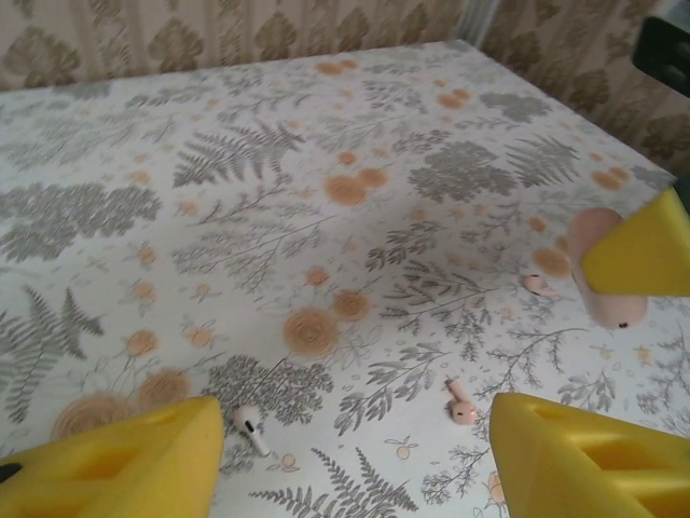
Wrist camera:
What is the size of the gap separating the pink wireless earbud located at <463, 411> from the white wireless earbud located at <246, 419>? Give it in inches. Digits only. 5
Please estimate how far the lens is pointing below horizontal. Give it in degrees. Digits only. 47
